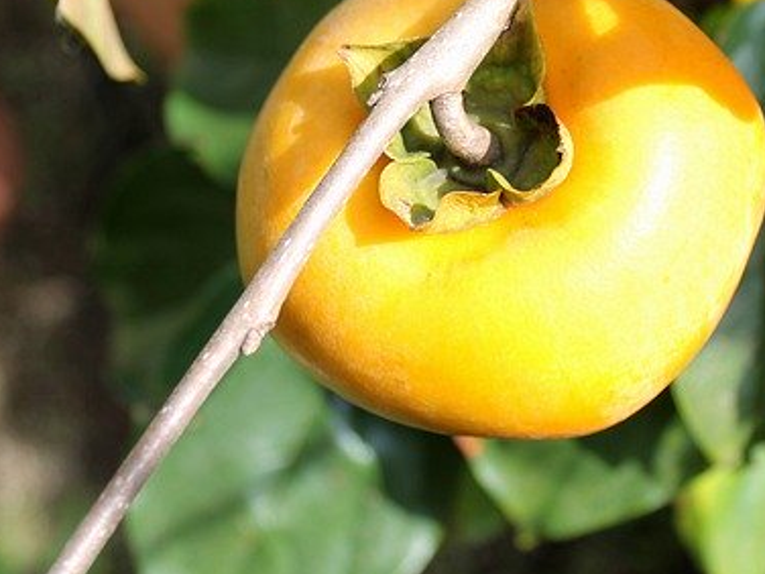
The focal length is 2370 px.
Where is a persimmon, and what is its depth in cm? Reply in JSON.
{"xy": [536, 261], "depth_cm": 30.5}
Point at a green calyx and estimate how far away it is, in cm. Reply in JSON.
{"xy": [493, 108], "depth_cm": 32.3}
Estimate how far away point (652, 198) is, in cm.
30.7
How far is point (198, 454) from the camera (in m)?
0.46
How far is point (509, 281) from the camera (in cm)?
30.4
